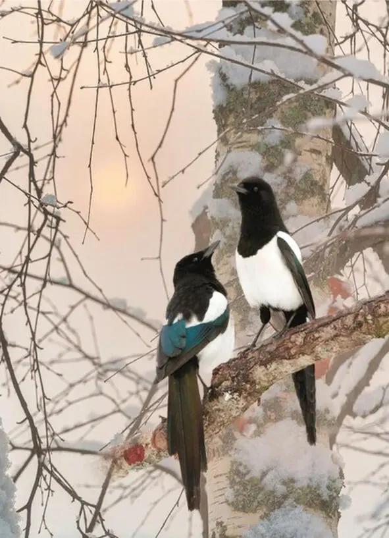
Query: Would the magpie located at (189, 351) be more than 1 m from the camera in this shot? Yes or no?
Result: Yes
